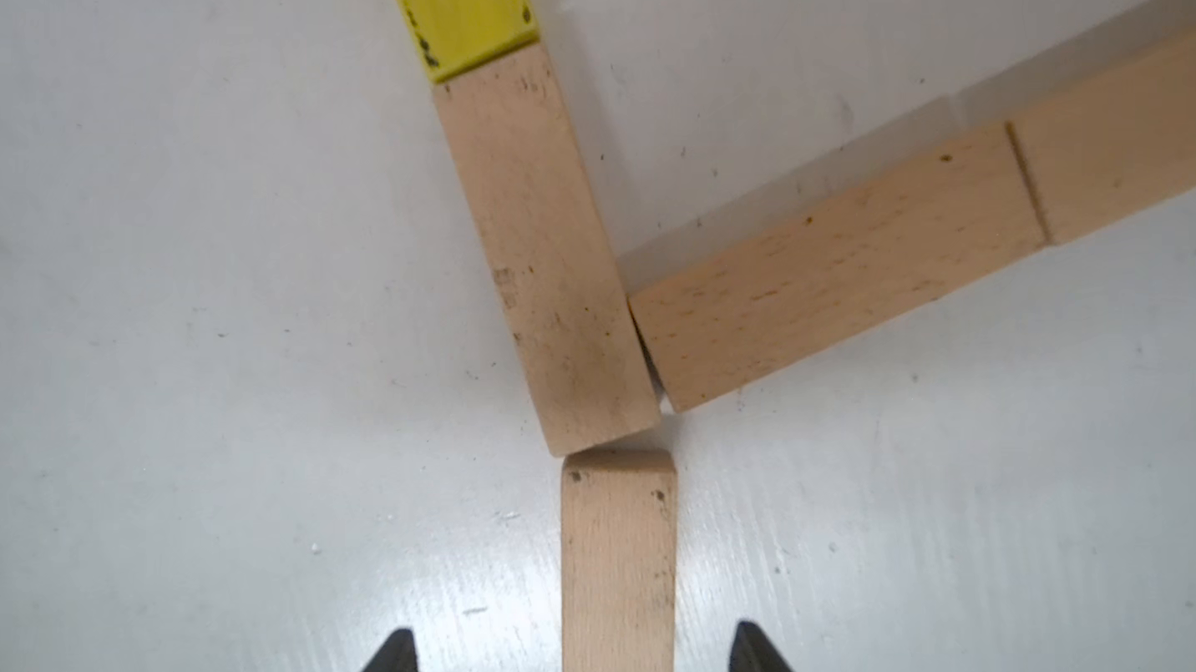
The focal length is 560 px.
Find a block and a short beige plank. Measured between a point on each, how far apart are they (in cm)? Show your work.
Block: at (616, 504), depth ≈ 14.2 cm
Short beige plank: at (917, 233), depth ≈ 12.8 cm
Offset across the image ≈ 9.1 cm
Depth offset = 14.2 − 12.8 = 1.4 cm
Straight-line distance = √(offset across the image² + depth offset²) = √(9.1² + 1.4²) = 9.2 cm
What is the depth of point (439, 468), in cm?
15.7
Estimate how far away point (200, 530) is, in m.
0.163
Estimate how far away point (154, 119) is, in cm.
15.0
